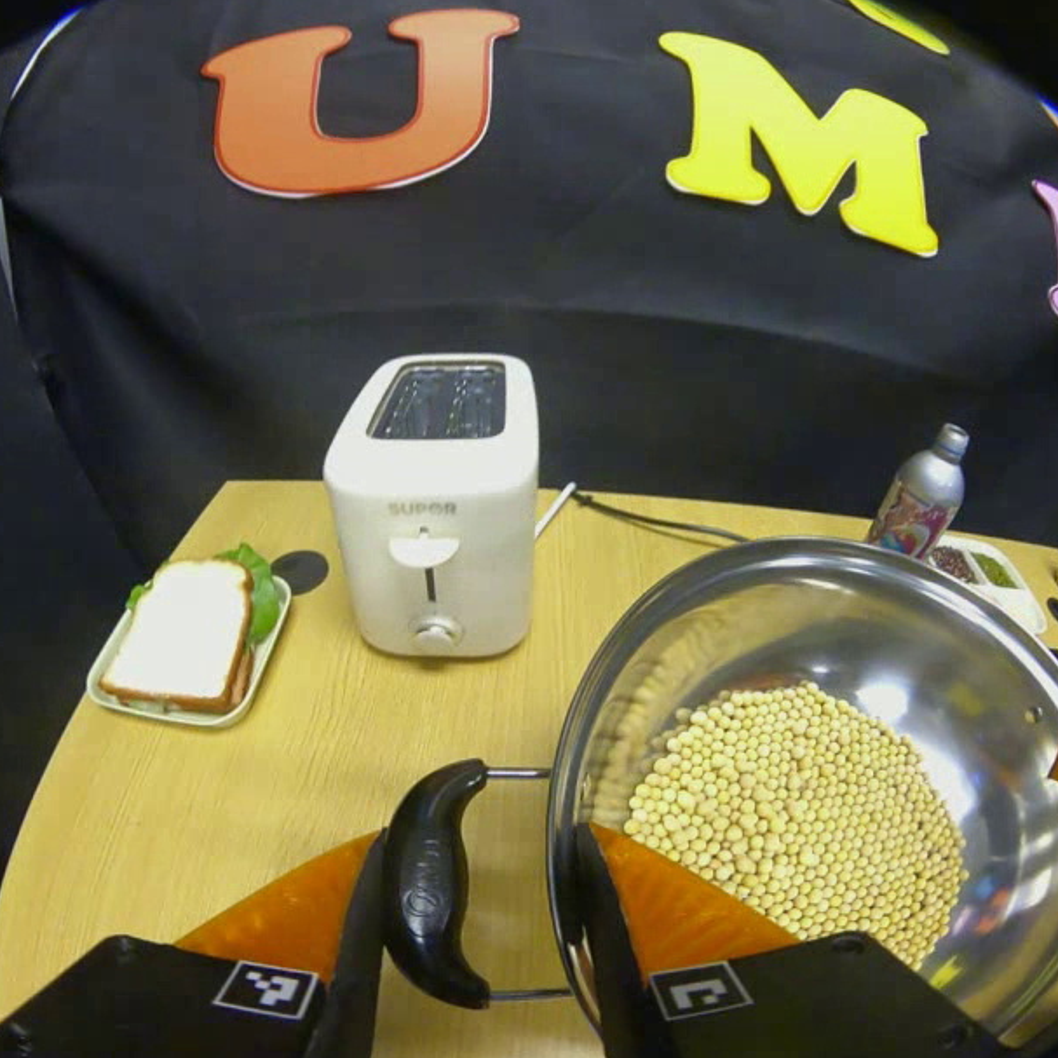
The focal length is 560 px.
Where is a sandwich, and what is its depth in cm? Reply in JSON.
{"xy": [206, 605], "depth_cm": 35.3}
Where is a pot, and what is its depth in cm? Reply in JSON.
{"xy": [788, 610], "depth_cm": 21.6}
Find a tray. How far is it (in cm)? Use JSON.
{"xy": [161, 710], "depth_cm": 31.7}
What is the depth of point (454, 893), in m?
0.120
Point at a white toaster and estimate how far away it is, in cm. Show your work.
Location: (431, 454)
Opposite edges: (332, 504), (534, 504)
Size in the image = 534 - 332 = 202 px
Real size: about 10.9 cm
Distance from the camera = focal length * real size / size in the image = 560 * 10.9 / 202 = 30.2 cm
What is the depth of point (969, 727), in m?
0.197
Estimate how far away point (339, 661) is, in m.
0.375
